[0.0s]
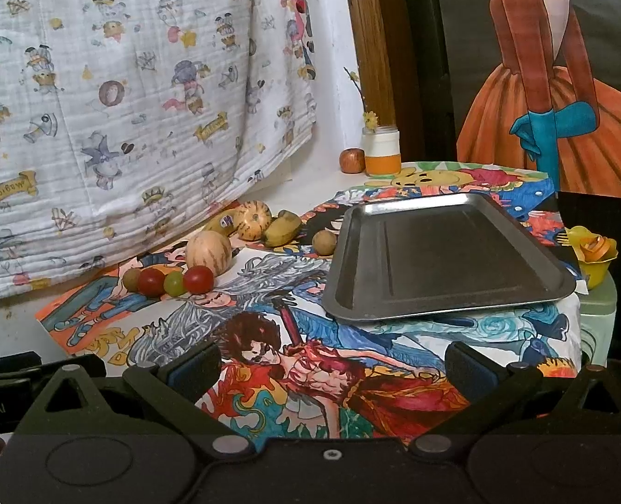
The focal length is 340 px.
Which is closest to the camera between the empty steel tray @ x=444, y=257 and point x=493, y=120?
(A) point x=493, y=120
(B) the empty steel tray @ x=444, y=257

(B)

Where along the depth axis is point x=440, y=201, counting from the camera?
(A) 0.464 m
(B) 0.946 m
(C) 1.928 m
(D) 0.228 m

(A)

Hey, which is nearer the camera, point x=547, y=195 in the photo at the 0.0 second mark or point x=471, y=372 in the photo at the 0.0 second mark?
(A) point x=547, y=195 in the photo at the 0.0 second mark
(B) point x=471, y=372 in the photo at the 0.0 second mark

(B)

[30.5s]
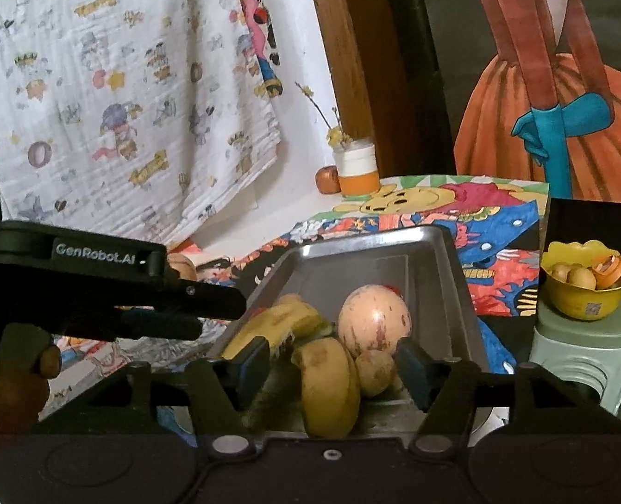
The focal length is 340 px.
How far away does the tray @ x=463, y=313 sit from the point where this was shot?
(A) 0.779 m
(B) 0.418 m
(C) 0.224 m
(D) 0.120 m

(C)

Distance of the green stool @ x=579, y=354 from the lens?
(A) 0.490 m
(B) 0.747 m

(A)

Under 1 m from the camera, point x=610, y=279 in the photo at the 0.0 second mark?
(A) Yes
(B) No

(A)

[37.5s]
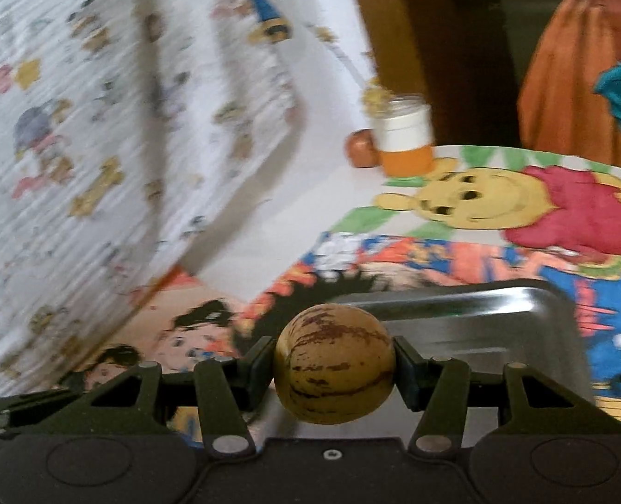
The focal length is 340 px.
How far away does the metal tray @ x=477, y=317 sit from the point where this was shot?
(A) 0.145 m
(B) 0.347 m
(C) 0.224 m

(C)

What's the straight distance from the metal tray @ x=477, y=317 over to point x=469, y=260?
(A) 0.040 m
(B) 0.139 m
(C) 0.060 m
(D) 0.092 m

(C)

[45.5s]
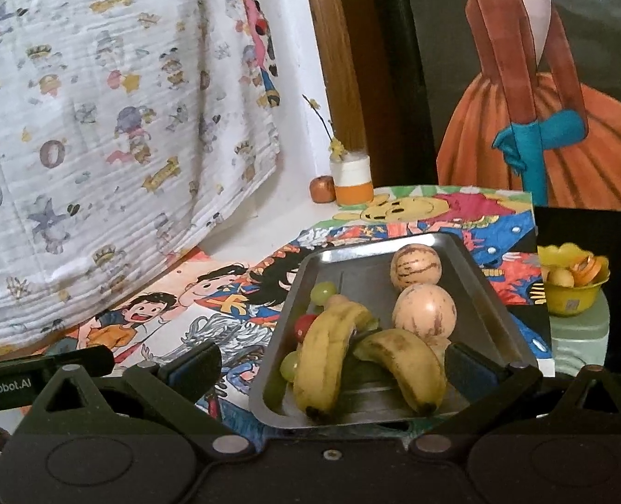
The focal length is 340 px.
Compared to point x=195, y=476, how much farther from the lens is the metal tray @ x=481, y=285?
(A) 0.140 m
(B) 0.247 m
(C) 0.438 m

(B)

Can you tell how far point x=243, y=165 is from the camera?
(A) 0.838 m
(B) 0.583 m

(B)

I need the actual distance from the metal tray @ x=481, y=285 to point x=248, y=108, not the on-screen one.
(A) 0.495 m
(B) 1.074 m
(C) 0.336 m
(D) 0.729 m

(A)

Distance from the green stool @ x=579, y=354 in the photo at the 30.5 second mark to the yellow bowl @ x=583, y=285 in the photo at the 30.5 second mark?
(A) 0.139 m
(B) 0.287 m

(A)

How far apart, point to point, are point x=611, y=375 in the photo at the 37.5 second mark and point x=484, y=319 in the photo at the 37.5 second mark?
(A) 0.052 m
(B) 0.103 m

(B)

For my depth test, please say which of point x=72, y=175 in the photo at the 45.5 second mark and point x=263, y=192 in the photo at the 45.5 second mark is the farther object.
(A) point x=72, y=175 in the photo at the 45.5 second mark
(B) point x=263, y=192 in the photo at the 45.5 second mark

(B)

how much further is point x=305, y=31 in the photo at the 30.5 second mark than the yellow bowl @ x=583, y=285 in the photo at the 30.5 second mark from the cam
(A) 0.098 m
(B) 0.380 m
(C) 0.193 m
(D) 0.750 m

(C)

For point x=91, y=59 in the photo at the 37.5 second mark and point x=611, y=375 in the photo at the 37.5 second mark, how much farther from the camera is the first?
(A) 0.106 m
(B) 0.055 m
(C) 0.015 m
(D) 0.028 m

(A)

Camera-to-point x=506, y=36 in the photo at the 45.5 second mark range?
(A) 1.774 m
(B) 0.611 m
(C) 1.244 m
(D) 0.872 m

(B)

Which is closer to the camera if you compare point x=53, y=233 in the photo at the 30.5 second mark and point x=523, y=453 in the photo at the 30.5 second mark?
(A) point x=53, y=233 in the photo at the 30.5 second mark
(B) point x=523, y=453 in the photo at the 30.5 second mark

(B)

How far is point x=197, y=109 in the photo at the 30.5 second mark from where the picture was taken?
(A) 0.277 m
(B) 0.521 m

(B)

